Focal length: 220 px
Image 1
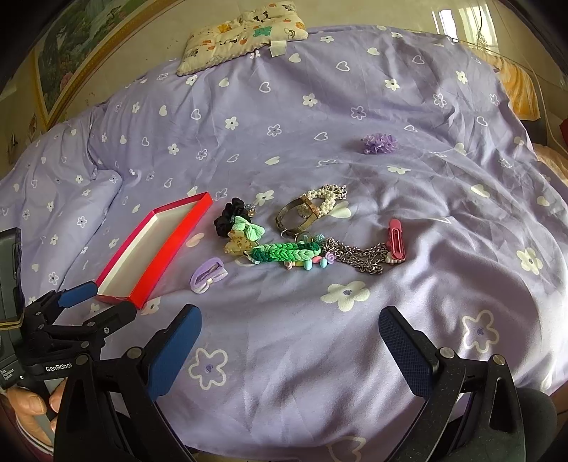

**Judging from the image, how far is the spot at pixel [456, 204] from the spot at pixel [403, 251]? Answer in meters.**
Around 0.145 m.

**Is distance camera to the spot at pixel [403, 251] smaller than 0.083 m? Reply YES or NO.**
NO.

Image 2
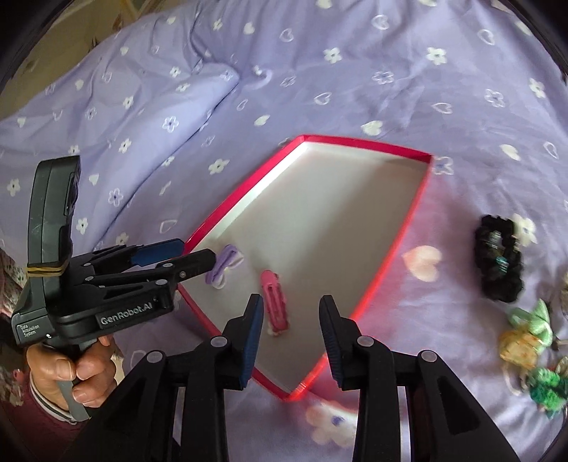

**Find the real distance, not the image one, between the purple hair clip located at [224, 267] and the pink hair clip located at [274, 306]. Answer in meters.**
Around 0.079 m.

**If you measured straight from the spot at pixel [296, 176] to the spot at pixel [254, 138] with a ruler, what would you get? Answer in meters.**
Around 0.176 m.

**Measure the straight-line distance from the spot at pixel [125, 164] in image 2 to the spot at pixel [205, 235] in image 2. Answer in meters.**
Around 0.405 m.

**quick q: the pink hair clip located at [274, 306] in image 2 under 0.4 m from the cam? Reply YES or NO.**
YES.

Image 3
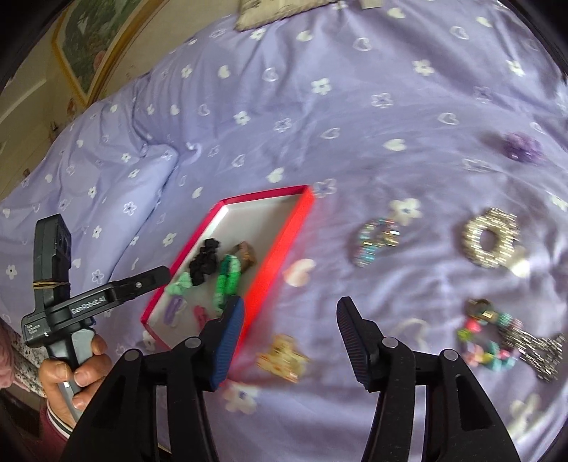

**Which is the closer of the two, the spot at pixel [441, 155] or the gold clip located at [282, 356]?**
The gold clip located at [282, 356].

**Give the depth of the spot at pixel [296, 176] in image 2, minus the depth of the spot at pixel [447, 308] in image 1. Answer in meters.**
0.153 m.

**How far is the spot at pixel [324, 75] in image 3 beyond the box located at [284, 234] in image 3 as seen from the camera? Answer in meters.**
Around 0.124 m.

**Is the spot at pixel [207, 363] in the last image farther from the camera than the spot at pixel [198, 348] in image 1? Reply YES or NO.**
NO.

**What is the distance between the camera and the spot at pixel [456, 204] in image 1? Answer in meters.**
Around 0.245 m.

